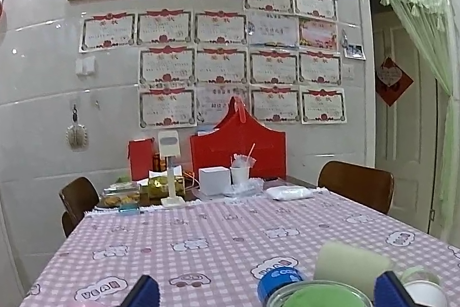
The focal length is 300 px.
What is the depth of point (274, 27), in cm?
141.9
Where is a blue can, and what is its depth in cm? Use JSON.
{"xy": [283, 275], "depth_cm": 36.6}
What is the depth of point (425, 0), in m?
1.64
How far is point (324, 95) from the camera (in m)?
1.59
